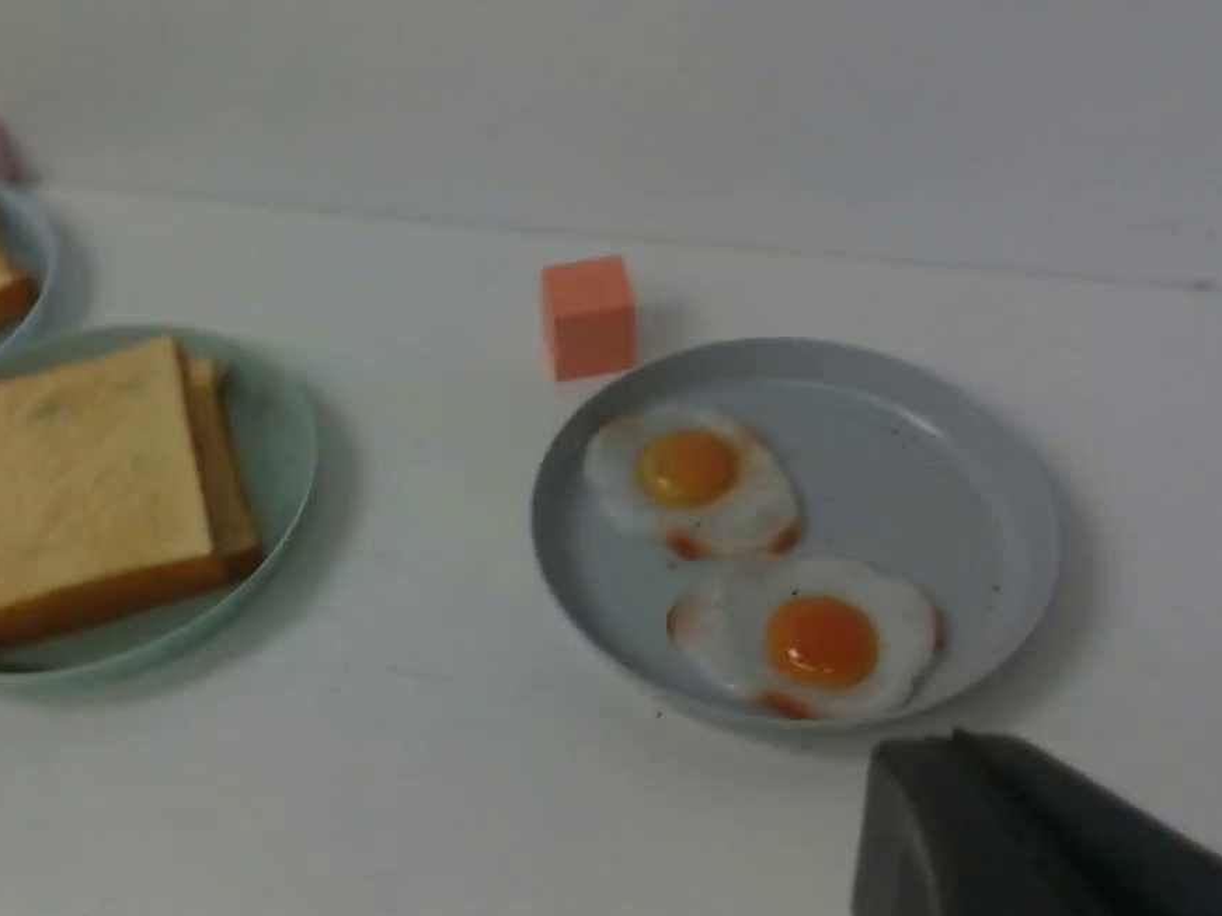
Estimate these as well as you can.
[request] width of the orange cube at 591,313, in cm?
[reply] 3.8
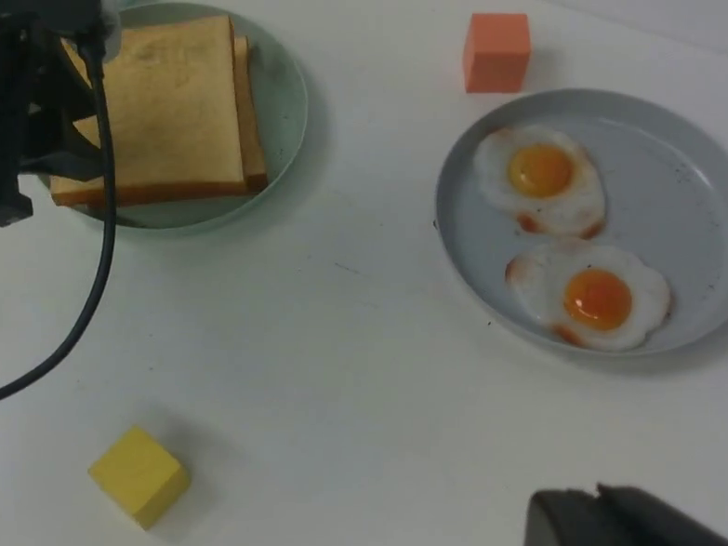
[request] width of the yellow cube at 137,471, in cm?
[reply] 4.3
